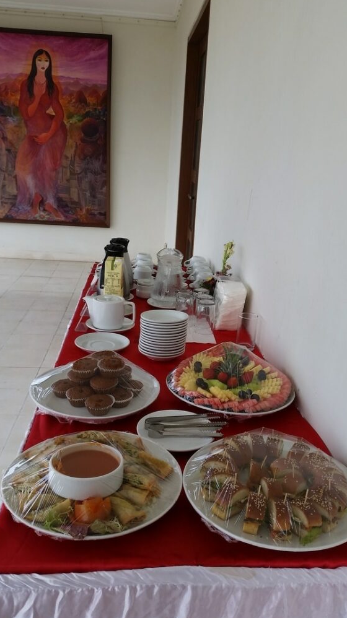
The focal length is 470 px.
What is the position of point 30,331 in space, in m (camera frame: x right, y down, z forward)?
(-1.02, 0.16, 3.34)

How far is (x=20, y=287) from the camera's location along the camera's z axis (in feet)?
14.5

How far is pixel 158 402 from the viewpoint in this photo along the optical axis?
3.74 ft

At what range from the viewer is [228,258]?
2.17 meters

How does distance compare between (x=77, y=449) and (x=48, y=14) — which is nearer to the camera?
(x=77, y=449)

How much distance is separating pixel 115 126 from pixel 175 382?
465cm

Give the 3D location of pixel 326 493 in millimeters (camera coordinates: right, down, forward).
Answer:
(249, 302, 769)

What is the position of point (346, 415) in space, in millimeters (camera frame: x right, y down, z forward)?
(349, 215, 949)

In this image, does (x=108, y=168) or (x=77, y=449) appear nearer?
(x=77, y=449)

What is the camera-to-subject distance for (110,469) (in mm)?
775

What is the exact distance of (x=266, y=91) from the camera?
1.64 m

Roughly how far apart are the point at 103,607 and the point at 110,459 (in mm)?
213

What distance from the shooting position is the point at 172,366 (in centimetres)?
136

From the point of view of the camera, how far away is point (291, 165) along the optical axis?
133 centimetres

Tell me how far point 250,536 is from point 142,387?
1.54 ft

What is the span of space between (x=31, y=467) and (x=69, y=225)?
16.0 ft

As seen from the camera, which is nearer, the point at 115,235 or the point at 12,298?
the point at 12,298

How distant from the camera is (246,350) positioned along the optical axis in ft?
4.41

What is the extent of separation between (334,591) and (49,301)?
11.9 ft

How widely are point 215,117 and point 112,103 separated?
2.90 metres

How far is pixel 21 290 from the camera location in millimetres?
4294

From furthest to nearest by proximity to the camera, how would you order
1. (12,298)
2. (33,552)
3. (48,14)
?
(48,14), (12,298), (33,552)

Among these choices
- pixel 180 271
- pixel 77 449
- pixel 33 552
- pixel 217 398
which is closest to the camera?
pixel 33 552
